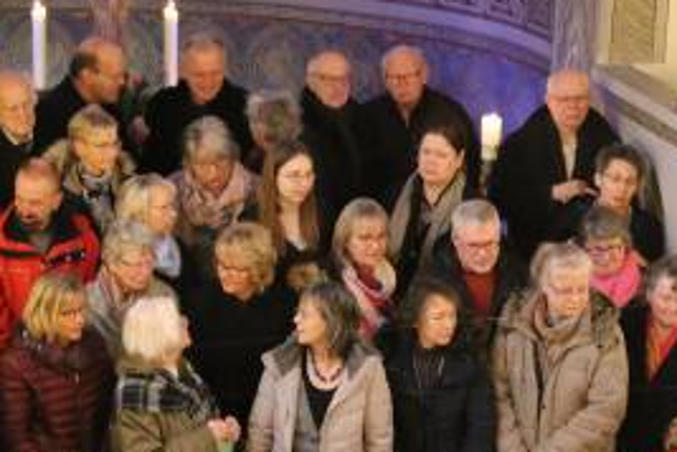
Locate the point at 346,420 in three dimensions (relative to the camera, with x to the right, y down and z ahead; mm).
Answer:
(24, 600, 7666)

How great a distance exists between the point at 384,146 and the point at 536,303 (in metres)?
2.10

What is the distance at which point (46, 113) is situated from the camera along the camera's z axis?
31.5ft

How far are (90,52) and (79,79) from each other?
119 millimetres

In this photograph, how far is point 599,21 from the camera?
9854 mm

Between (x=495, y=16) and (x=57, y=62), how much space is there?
2468 mm

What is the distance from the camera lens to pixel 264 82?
13663 millimetres

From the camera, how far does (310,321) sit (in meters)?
7.56

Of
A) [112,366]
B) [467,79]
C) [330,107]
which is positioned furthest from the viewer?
[467,79]

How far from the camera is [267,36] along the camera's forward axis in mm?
13633

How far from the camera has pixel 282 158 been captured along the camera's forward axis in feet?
27.4

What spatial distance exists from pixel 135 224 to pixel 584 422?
1.54m

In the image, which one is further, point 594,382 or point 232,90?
point 232,90

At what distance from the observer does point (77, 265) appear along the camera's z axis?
26.7ft

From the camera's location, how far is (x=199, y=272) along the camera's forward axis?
27.3 ft

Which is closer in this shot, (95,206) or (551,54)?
(95,206)

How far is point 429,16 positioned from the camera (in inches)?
519

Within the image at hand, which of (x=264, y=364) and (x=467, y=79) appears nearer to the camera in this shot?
(x=264, y=364)

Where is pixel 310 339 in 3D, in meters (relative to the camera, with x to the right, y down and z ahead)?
(-0.09, 0.35, 7.60)

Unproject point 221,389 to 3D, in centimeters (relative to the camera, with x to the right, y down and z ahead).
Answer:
(-37, 53, 797)

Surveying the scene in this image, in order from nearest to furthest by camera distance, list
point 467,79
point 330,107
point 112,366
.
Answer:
point 112,366 < point 330,107 < point 467,79

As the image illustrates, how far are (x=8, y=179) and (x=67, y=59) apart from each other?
4.91 metres

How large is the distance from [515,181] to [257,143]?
102 centimetres
